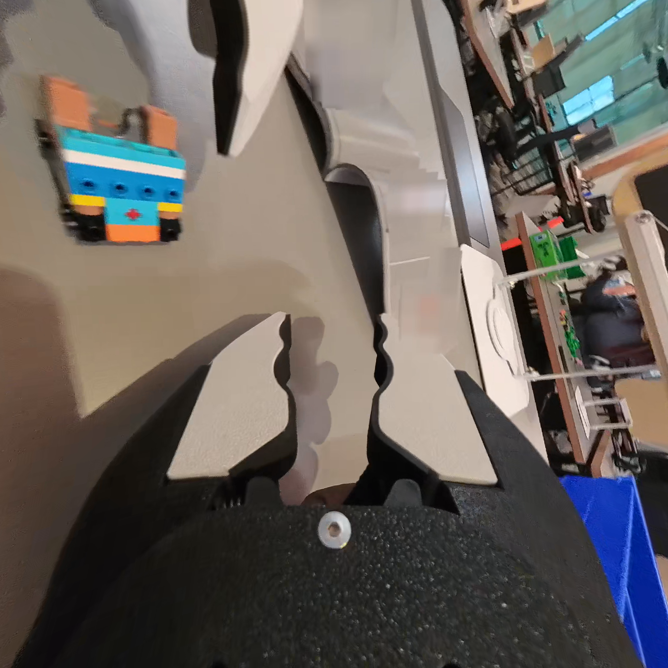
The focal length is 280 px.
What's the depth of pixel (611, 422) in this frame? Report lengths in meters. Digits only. 1.424
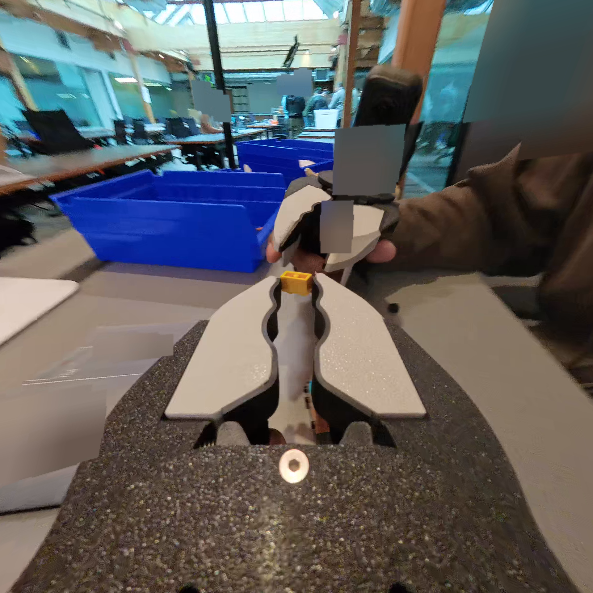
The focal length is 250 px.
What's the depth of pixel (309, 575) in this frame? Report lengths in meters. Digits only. 0.038
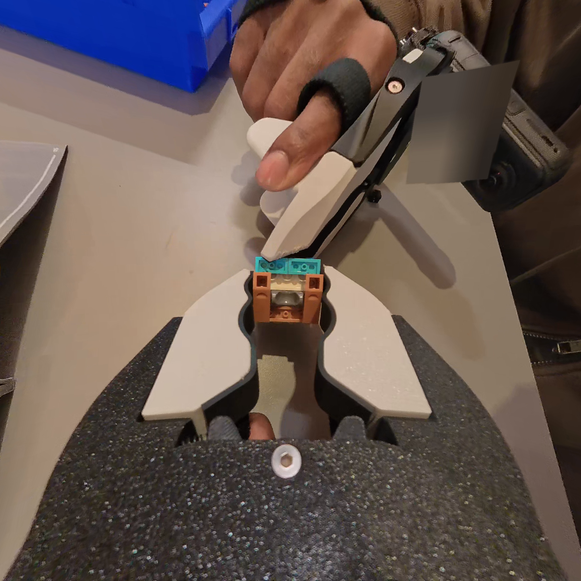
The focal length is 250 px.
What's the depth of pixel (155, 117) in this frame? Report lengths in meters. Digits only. 0.219
